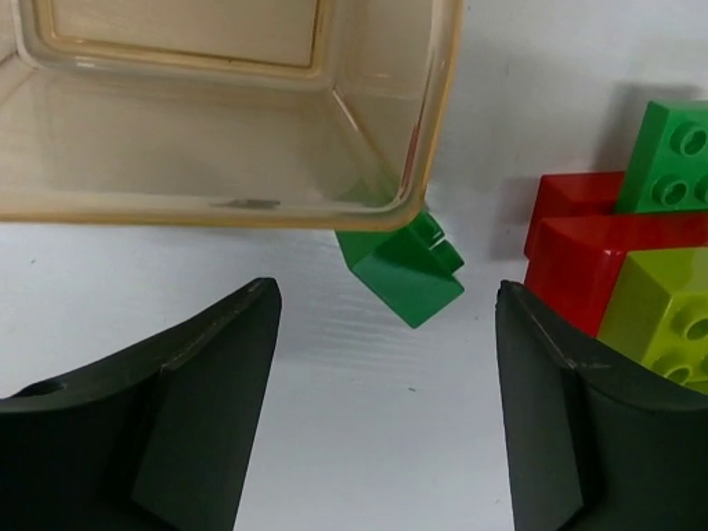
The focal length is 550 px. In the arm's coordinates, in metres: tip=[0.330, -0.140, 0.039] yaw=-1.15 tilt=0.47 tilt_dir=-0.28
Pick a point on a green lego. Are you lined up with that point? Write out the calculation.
Green lego: pixel (692, 141)
Going straight down, the gripper lands at: (376, 293)
Offset right in the picture: about 0.092 m
Offset up in the picture: about 0.036 m
Picture right, in the arm's axes = (cos(yaw), sin(yaw)) = (cos(-1.15), sin(-1.15)) = (0.408, -0.913)
Picture up, in the arm's axes = (-sin(yaw), cos(yaw)) = (0.913, 0.408)
Move = offset right * picture right + offset up * picture up = 0.092 * (0.408, -0.913) + 0.036 * (0.913, 0.408) = (0.070, -0.069) m
Target = tip + move = (0.330, -0.140) + (0.070, -0.069) = (0.400, -0.209) m
Length of the move = sqrt(0.070^2 + (-0.069)^2) = 0.098 m
Lined up (within 0.02 m)? 0.098 >= 0.02, so no
